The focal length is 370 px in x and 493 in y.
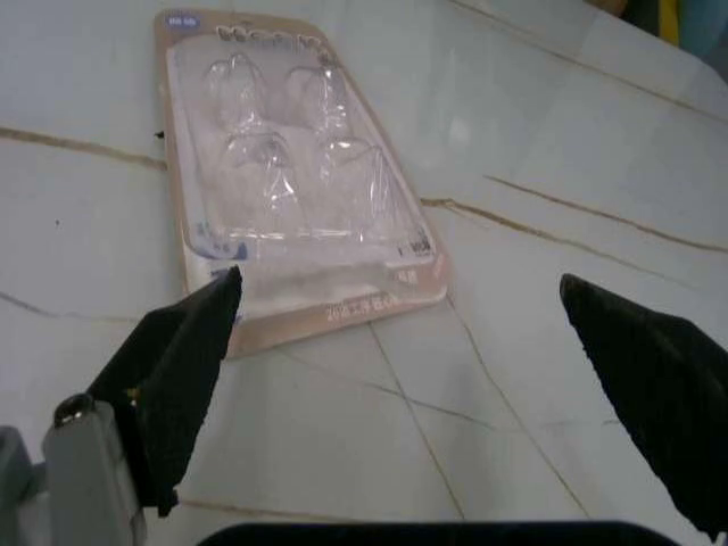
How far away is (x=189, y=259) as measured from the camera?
134 mm

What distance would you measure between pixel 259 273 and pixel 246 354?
2.3 centimetres

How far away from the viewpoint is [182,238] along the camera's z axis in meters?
0.139

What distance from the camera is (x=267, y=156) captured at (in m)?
0.163

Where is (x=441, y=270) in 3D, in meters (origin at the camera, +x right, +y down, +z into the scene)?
(0.039, -0.002, 0.173)

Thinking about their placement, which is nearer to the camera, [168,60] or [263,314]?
[263,314]

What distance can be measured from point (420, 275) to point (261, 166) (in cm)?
7.9

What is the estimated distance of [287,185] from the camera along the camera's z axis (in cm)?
16.1

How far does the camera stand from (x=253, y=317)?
0.437 ft

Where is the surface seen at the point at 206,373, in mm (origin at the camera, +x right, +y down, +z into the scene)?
(-38, 18, 92)

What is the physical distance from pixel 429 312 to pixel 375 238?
3.5 cm

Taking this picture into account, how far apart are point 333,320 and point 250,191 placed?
0.054 metres

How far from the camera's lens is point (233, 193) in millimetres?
154

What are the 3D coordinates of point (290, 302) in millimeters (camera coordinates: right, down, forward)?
(-26, 7, 142)

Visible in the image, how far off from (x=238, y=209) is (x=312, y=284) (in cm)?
3.9

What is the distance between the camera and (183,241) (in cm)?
13.8

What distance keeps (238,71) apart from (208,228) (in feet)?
0.250

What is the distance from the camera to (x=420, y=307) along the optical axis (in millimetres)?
167

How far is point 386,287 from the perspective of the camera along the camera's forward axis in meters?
0.159
